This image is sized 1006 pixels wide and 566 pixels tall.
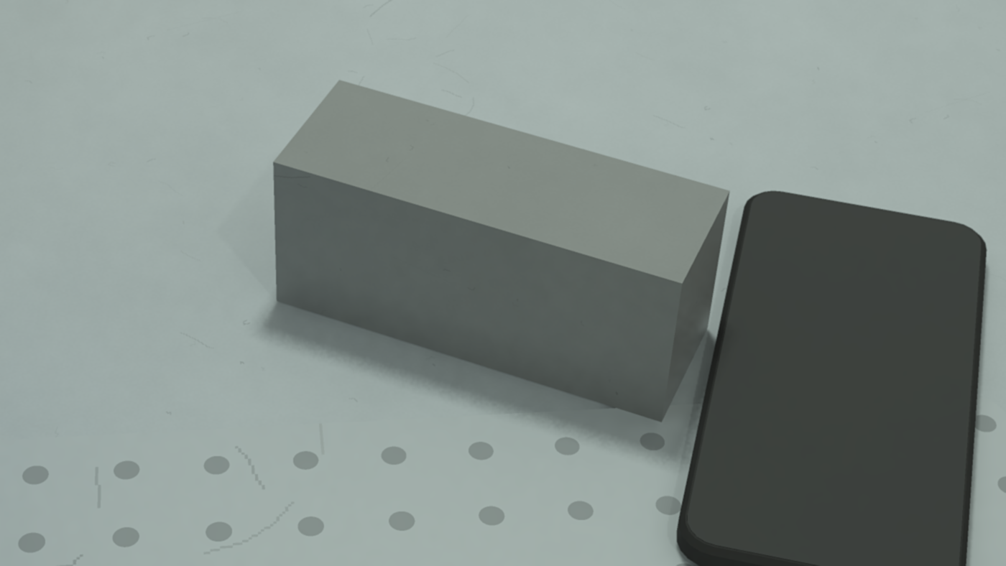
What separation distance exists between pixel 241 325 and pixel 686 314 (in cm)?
12.3

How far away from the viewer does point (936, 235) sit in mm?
596

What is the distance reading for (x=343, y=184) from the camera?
535 millimetres

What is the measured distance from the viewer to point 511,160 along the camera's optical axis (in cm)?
54.6

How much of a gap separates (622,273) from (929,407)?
0.092 meters

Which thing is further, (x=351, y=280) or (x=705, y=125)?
(x=705, y=125)

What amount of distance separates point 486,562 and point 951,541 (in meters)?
0.114

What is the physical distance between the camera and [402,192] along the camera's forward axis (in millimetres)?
533

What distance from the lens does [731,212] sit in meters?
0.612

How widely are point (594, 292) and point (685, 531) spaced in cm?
6.5

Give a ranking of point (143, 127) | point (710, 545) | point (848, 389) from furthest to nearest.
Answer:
point (143, 127), point (848, 389), point (710, 545)

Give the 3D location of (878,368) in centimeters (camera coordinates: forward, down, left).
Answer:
(55.3, 2.3, -10.0)

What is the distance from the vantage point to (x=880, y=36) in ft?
2.252

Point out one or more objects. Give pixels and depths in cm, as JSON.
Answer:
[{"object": "phone", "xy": [839, 391], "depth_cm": 54.5}]

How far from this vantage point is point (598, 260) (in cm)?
51.8

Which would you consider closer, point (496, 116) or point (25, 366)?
point (25, 366)

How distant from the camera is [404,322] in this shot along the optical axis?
55.8 centimetres

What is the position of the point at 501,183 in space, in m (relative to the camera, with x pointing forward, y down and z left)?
(0.538, -0.026, 0.000)
